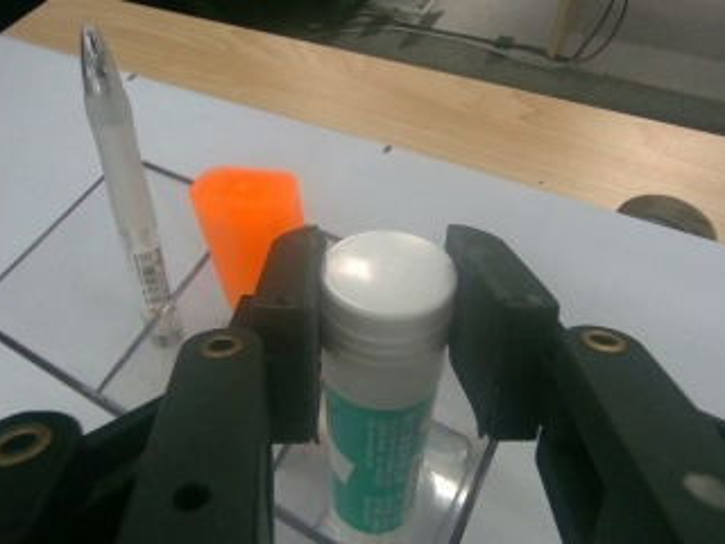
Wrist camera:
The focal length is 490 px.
- depth check: the spot at pixel 703,275 beyond the spot at pixel 664,116?
- No
- How far away from the viewer does the spot at pixel 257,391 sit? I need it in cm.
- Approx. 6.4 cm
- How much farther from the viewer is the spot at pixel 594,96 than the spot at pixel 454,316? I need it in cm.
- Approx. 122.5 cm
